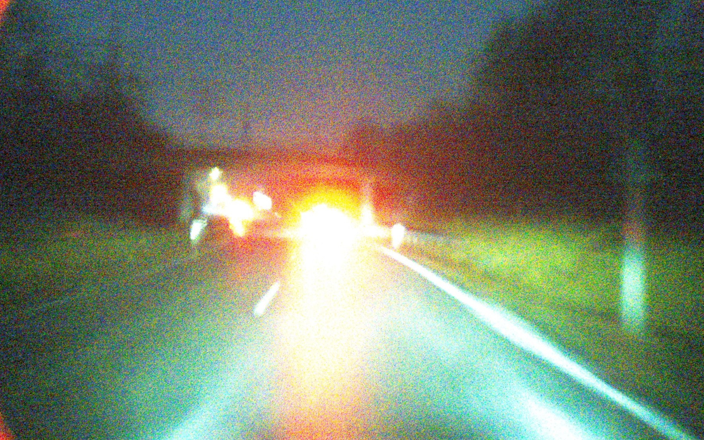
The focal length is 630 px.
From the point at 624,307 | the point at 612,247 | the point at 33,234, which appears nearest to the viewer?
the point at 624,307

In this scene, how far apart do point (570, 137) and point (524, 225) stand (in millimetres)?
3696

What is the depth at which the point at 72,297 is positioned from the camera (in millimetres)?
11780

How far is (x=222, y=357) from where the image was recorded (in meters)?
6.86

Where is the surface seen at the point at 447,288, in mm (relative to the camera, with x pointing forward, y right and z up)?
(13669, 2094, -1426)

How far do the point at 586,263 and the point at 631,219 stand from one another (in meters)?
3.55

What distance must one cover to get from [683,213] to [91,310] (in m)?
13.2

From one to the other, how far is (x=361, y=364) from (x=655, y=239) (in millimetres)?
10595

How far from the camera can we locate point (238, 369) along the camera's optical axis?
6378 millimetres

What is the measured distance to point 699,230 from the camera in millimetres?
13906

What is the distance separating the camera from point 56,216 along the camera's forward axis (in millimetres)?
22954

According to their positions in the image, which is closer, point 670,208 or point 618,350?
point 618,350

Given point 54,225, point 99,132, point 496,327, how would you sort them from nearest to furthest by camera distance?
point 496,327 → point 54,225 → point 99,132

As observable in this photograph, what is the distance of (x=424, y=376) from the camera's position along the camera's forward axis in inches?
241

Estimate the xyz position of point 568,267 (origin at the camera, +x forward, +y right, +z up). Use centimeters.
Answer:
(1606, 556, -115)

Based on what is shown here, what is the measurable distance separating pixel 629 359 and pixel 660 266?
6.44 m

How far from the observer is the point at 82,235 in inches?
883

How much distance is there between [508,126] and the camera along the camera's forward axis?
28.6m

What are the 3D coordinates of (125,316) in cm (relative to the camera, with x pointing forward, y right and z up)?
(973, -351, -142)

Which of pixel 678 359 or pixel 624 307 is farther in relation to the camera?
pixel 624 307

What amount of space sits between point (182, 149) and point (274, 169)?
831cm

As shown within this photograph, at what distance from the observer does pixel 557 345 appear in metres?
7.37

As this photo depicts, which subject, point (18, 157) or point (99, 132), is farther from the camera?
point (99, 132)
